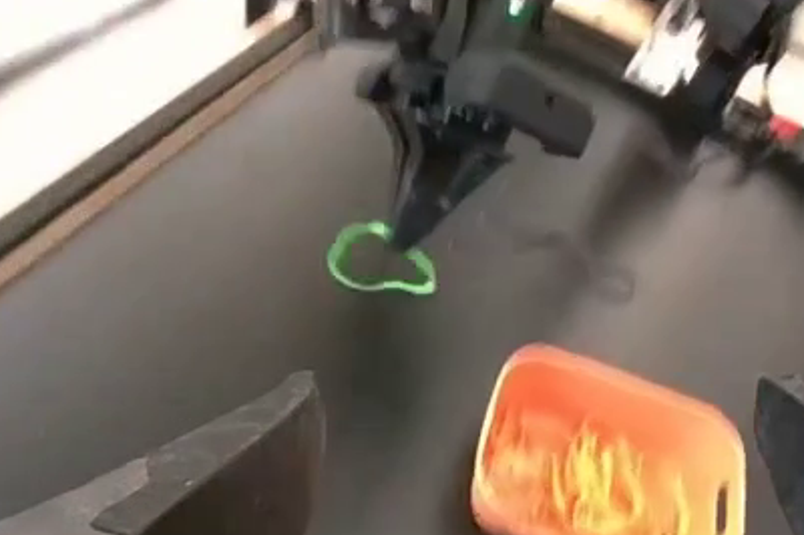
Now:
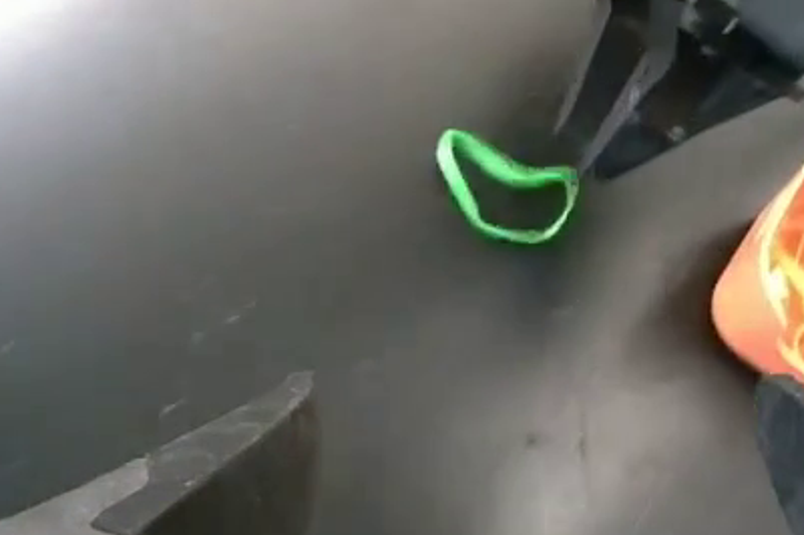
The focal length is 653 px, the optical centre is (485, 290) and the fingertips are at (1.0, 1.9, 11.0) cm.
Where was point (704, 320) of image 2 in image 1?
[468, 520]
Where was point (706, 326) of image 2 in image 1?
[470, 525]
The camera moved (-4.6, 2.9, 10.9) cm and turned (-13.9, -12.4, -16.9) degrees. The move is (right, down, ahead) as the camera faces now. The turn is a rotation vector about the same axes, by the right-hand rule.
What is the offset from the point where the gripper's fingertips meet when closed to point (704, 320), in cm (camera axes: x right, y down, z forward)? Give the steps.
Match in image 1: (468, 520)
Lens distortion: small
Corrected for the turn = (468, 520) rotated by (13.9, 12.4, 16.9) degrees = (565, 362)
Parallax in x = 565 − 704 = -139 px
Pixels from centre = 565 − 485 = 80 px
Depth = (focal length × move right − pixels from centre × move ahead) ÷ parallax = (653 × (-4.6) − 80 × 10.9) ÷ (-139) = (-3003.8 − 872) ÷ (-139) = -3875.8 ÷ (-139) = 27.9 cm
Right of the camera = (x − centre x) × depth ÷ focal length = (704 − 485) × 27.9 ÷ 653 = 9.4 cm
Down from the camera = (y − centre y) × depth ÷ focal length = (320 − 290) × 27.9 ÷ 653 = 1.3 cm
From the fingertips = (right, down, depth) − fingertips = (9.4, 1.3, 27.9) − (1.0, 1.9, 11.0) = (8.4, -0.6, 16.9) cm
Between the fingers? no
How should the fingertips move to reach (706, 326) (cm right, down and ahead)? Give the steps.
Match in image 1: (470, 525)
Lens distortion: small
Corrected for the turn = (470, 525) rotated by (13.9, 12.4, 16.9) degrees = (566, 367)
Parallax in x = 566 − 706 = -140 px
Pixels from centre = 566 − 485 = 81 px
Depth = (focal length × move right − pixels from centre × move ahead) ÷ parallax = (653 × (-4.6) − 81 × 10.9) ÷ (-140) = (-3003.8 − 882.9) ÷ (-140) = -3886.7 ÷ (-140) = 27.8 cm
Right of the camera = (x − centre x) × depth ÷ focal length = (706 − 485) × 27.8 ÷ 653 = 9.4 cm
Down from the camera = (y − centre y) × depth ÷ focal length = (326 − 290) × 27.8 ÷ 653 = 1.5 cm
From the fingertips = (right, down, depth) − fingertips = (9.4, 1.5, 27.8) − (1.0, 1.9, 11.0) = (8.4, -0.4, 16.8) cm
Between the fingers? no
